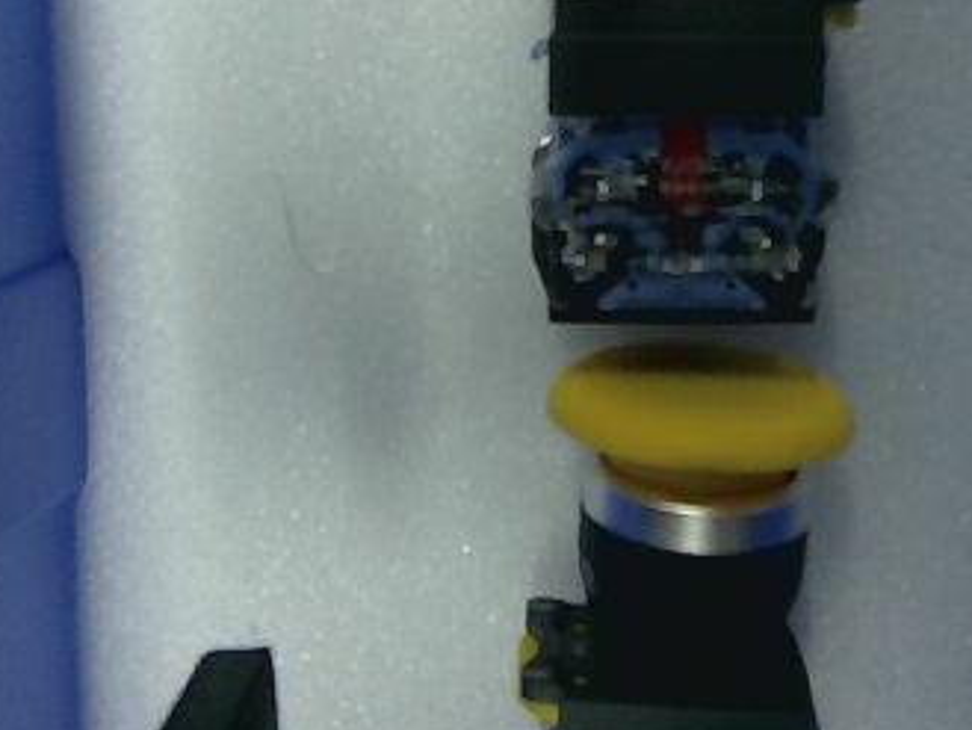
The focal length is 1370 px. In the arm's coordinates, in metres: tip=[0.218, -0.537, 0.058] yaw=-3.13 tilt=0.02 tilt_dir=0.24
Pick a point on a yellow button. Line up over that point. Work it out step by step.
Yellow button: at (663, 406)
Going straight down, the gripper lands at: (701, 625)
Error right in the picture: about -0.005 m
Error up in the picture: about 0.028 m
Picture right, in the arm's axes = (cos(yaw), sin(yaw)) = (cos(-3.13), sin(-3.13)) = (-1.000, -0.012)
Picture up, in the arm's axes = (-sin(yaw), cos(yaw)) = (0.012, -1.000)
Move = error right * picture right + error up * picture up = -0.005 * (-1.000, -0.012) + 0.028 * (0.012, -1.000) = (0.005, -0.028) m
New position = tip + move = (0.218, -0.537) + (0.005, -0.028) = (0.223, -0.565) m
Distance to move = sqrt(0.005^2 + (-0.028)^2) = 0.028 m
Lined up already (within 0.02 m)? 0.028 >= 0.02, so no
